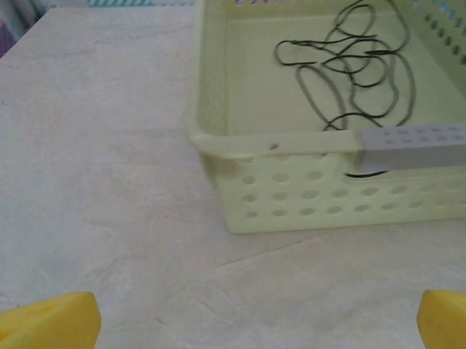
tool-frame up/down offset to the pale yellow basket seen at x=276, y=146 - Up: 4 centimetres
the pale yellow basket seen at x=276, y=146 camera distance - 12 centimetres
